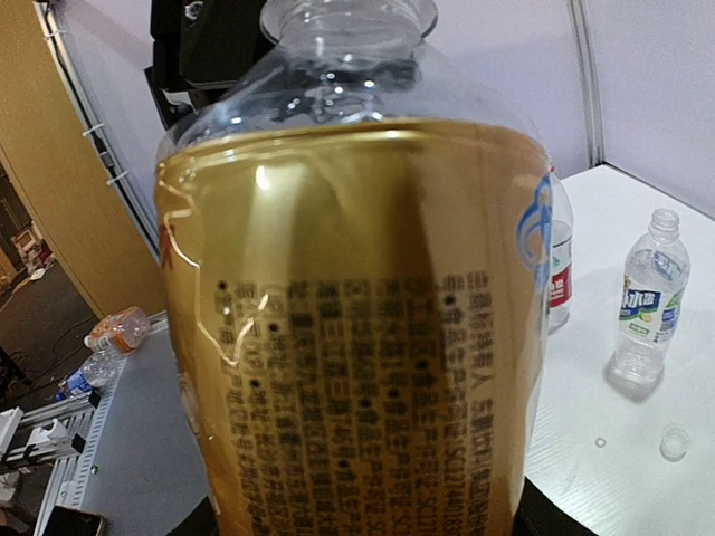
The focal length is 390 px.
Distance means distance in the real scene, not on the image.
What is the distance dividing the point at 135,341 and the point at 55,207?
3.247 ft

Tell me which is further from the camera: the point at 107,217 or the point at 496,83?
the point at 107,217

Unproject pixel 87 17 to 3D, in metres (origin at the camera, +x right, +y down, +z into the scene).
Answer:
(-0.498, -0.480, 0.505)

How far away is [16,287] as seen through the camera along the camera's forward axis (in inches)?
196.64

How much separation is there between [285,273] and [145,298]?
1.763m

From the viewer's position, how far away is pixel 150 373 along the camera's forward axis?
0.681 metres

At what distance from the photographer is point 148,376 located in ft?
2.225

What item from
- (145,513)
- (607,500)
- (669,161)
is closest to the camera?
(607,500)

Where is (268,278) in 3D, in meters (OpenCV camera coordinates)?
(-0.011, 0.001, 0.051)

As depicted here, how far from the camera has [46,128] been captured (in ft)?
3.627

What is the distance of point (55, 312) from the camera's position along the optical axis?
378.6cm

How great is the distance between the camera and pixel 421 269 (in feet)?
0.166

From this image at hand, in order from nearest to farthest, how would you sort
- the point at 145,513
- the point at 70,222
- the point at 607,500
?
the point at 607,500 < the point at 145,513 < the point at 70,222

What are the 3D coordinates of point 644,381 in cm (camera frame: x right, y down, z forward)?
(33.4, 12.7, 33.4)

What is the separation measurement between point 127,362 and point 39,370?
136.04 inches

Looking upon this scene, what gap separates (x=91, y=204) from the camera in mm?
1302

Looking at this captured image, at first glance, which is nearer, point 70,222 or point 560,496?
point 560,496

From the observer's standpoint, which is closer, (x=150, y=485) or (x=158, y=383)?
(x=150, y=485)

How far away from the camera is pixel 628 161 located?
68.2 cm

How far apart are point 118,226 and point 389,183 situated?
162.9 centimetres

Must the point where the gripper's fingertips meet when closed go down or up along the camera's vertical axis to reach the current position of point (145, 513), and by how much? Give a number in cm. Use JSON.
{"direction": "down", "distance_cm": 29.2}

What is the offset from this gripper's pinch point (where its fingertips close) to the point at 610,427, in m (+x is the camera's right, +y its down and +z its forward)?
(0.272, 0.115, 0.221)

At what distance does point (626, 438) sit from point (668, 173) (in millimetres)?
584

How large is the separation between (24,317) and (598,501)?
20.331ft

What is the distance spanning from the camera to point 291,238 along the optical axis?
50 mm

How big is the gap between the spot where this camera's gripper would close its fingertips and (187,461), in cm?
50.0

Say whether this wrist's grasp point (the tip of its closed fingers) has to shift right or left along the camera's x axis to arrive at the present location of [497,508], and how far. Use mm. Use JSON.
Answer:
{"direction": "right", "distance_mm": 24}
